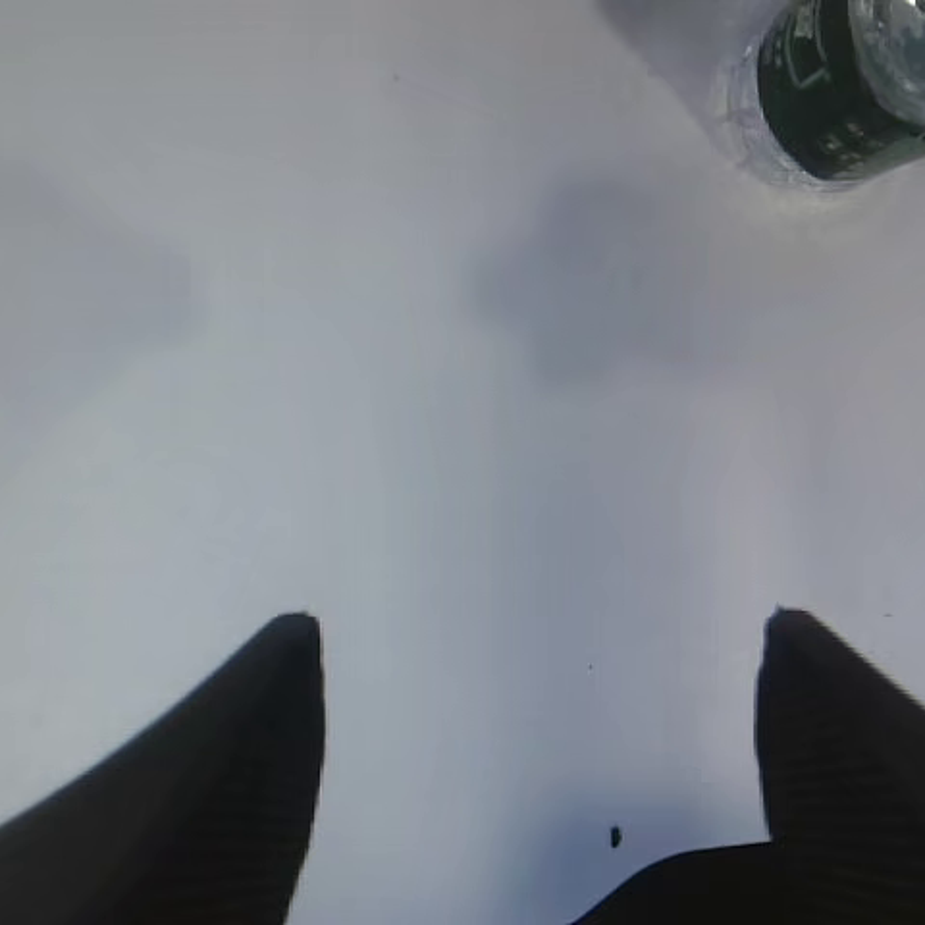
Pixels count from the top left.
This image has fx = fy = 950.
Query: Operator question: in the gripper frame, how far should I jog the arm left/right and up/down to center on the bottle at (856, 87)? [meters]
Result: Right: 0.080m / up: 0.067m.
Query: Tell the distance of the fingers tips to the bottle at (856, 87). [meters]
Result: Roughly 0.185m.
